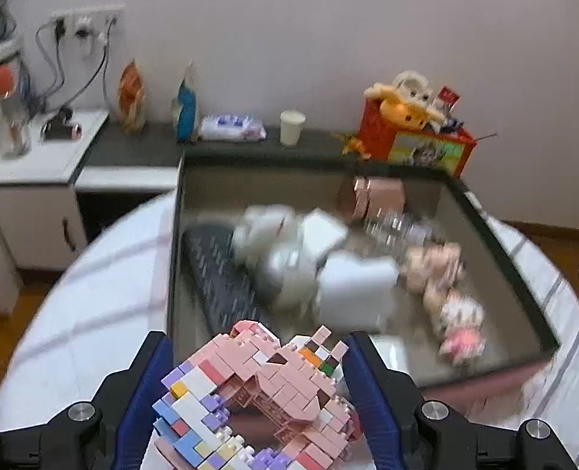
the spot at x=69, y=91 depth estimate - 98.6 cm
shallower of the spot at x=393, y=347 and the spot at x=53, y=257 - The spot at x=393, y=347
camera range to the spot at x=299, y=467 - 7.9 cm
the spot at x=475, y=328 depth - 26.3 cm
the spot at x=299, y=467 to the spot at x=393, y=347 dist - 18.1 cm
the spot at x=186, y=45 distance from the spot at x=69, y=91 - 41.9 cm
